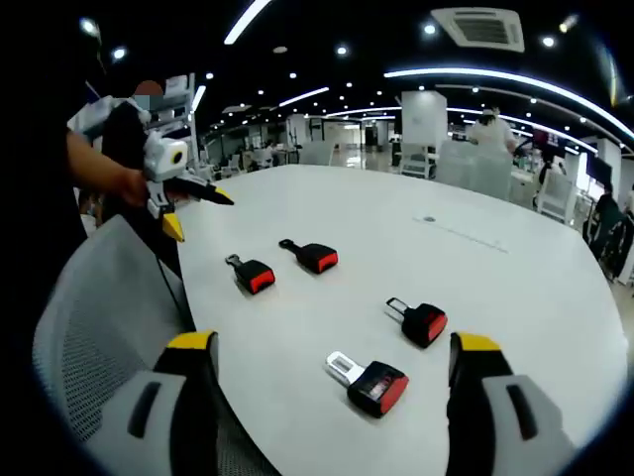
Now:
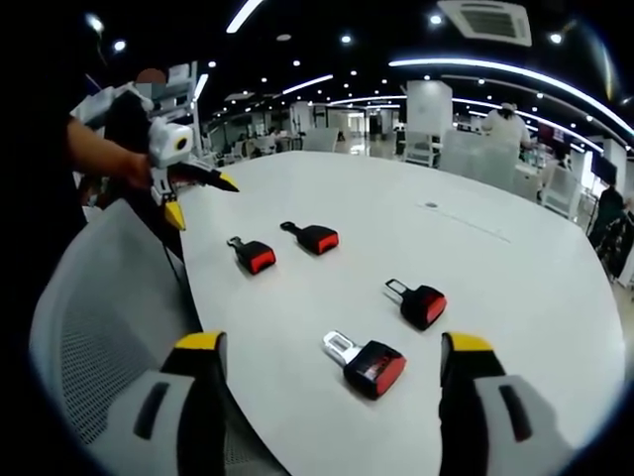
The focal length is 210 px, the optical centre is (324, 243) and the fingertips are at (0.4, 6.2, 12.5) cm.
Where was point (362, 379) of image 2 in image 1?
[366, 399]
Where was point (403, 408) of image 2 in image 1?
[407, 424]
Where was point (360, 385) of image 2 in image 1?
[363, 404]
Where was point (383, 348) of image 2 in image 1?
[386, 368]
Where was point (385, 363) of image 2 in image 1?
[388, 383]
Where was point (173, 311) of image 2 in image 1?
[171, 327]
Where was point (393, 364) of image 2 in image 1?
[396, 384]
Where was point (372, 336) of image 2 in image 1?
[375, 356]
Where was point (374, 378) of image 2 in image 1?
[378, 397]
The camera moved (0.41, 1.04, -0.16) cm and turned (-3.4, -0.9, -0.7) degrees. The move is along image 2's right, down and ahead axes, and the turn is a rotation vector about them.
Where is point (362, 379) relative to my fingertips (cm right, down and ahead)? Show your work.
Same point in image 1: (366, 399)
Lens distortion: too large to triangulate
Depth: about 15.5 cm
Right of the camera: about 3.4 cm
Down from the camera: about 12.0 cm
Offset = (right, down, depth) - fingertips = (3.4, 12.0, 15.5) - (0.4, 6.2, 12.5) = (3.0, 5.8, 3.0) cm
Would the fingertips close on that exact spot? no
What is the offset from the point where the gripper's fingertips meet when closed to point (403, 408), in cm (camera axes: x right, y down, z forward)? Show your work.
Same point in image 1: (407, 424)
Lens distortion: too large to triangulate
Depth: about 14.1 cm
Right of the camera: about 7.5 cm
Down from the camera: about 15.4 cm
Offset = (right, down, depth) - fingertips = (7.5, 15.4, 14.1) - (0.4, 6.2, 12.5) = (7.1, 9.2, 1.6) cm
Would the fingertips close on that exact spot? no
